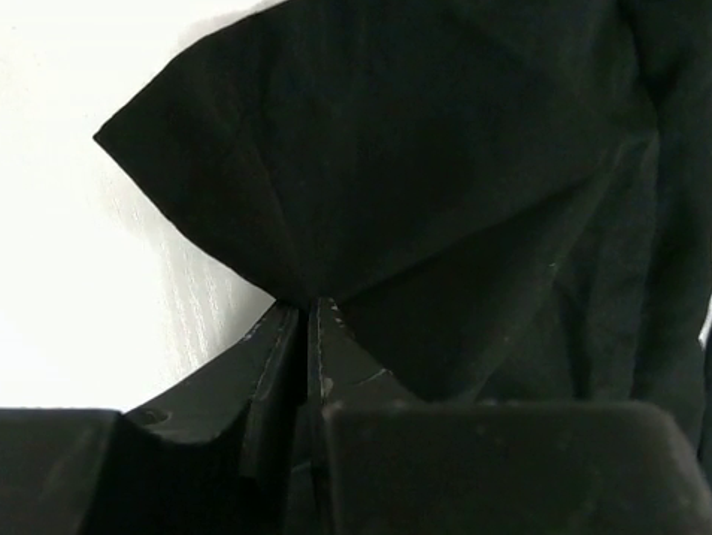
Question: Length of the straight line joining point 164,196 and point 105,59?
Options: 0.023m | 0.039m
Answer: 0.039m

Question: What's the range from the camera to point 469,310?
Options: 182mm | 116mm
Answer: 182mm

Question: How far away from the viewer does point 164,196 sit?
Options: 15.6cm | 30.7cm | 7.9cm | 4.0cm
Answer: 15.6cm

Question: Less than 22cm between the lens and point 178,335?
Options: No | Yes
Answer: Yes

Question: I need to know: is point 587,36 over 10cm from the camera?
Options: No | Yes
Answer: Yes

